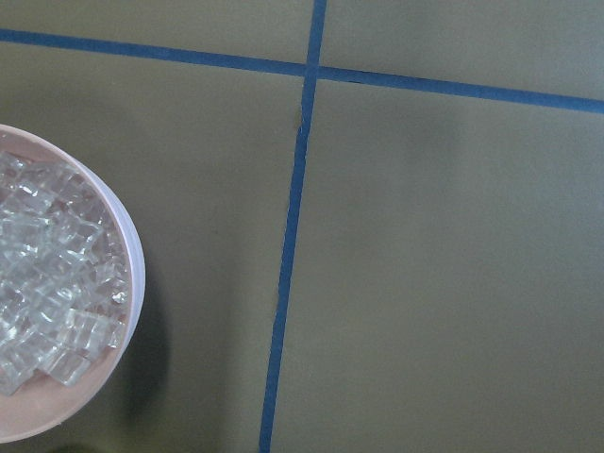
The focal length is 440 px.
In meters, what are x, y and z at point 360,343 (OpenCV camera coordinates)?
(0.048, 0.098, 0.363)

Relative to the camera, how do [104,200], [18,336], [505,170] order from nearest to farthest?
[104,200]
[18,336]
[505,170]

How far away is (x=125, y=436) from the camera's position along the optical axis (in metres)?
0.37

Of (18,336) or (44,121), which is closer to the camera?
(18,336)

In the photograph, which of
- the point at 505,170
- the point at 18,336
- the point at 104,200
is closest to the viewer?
the point at 104,200

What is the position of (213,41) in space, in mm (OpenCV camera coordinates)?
(-72, -149, 354)

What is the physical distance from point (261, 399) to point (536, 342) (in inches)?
9.19

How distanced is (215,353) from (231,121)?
19.3cm

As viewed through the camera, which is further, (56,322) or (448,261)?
(448,261)

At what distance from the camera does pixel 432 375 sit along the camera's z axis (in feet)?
1.19

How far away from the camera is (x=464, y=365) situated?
0.36 m

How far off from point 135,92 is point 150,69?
23 millimetres

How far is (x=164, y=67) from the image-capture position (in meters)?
0.35

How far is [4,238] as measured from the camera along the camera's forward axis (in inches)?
11.81

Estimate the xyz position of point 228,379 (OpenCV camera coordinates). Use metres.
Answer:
(-0.062, 0.130, 0.367)

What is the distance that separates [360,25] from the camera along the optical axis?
0.35m

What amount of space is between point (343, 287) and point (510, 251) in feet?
0.46

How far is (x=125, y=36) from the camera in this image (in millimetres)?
355

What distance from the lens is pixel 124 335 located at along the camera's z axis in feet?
0.90

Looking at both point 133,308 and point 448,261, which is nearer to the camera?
point 133,308

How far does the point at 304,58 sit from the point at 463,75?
5.09 inches

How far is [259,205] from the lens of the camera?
14.15 inches

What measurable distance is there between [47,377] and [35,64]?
24.8cm
